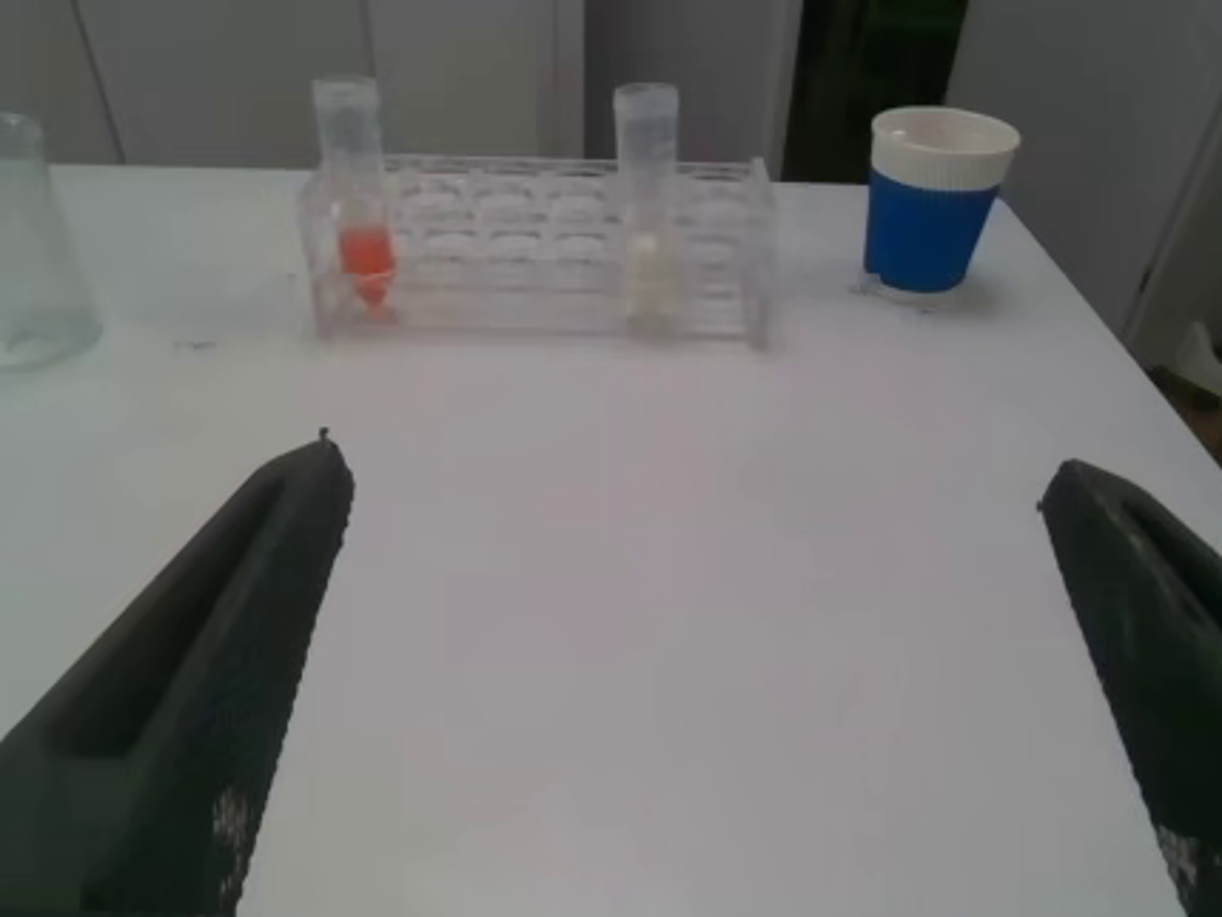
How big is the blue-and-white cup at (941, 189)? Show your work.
True size ~ 9.9 cm
Endpoints: (935, 290), (947, 109)
Apparent size = sqrt((947 - 935)**2 + (290 - 109)**2) = 181 px
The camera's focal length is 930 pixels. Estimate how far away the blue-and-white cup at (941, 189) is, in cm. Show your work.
Distance from the camera = focal length * true size / apparent size = 930 * 9.9 / 181 = 50.9 cm
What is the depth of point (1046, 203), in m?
1.542
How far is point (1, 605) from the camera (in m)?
0.338
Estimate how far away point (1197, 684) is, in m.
0.089
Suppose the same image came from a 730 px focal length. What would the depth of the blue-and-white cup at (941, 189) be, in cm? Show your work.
Distance from the camera = focal length * true size / apparent size = 730 * 9.9 / 181 = 39.9 cm
